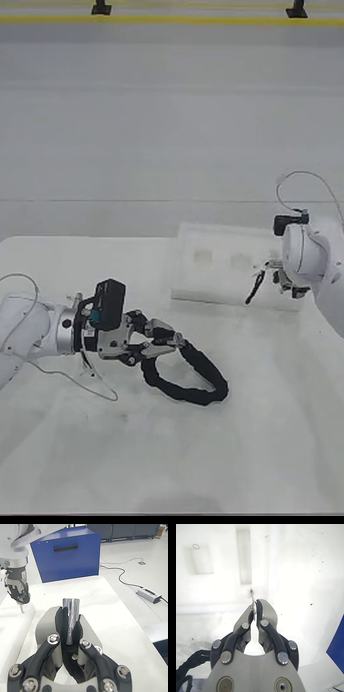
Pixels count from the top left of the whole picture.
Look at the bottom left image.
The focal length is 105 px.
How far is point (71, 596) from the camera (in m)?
0.52
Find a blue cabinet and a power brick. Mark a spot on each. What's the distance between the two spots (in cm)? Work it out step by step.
Blue cabinet: at (67, 554), depth ≈ 62.3 cm
Power brick: at (149, 595), depth ≈ 129.3 cm
Offset in the image plane ≈ 103.4 cm
Depth offset = 129.3 - 62.3 = 67.0 cm
Total distance = √(offset in the image plane² + depth offset²) = √(103.4² + 67.0²) = 123.2 cm
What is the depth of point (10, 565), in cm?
25.2
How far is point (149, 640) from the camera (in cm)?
30.7
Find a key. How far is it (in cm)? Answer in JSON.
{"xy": [21, 609], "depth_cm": 40.9}
